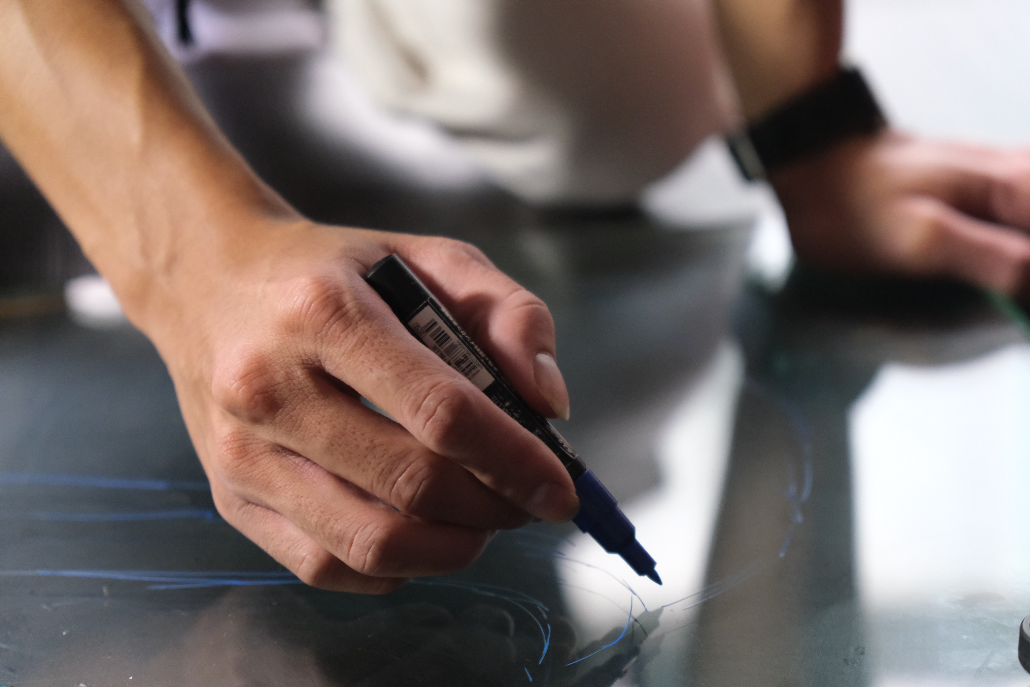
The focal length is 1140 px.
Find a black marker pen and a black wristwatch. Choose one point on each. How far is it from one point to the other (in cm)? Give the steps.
Black marker pen: at (510, 403), depth ~ 30.9 cm
Black wristwatch: at (806, 125), depth ~ 53.7 cm
Gap in the image plane ~ 18.2 cm
Depth gap = 53.7 - 30.9 = 22.8 cm
Total distance = sqrt(gap in the image plane**2 + depth gap**2) = sqrt(18.2**2 + 22.8**2) = 29.2 cm
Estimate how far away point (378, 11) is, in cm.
65.5
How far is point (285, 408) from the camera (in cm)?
29.7
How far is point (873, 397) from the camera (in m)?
0.410
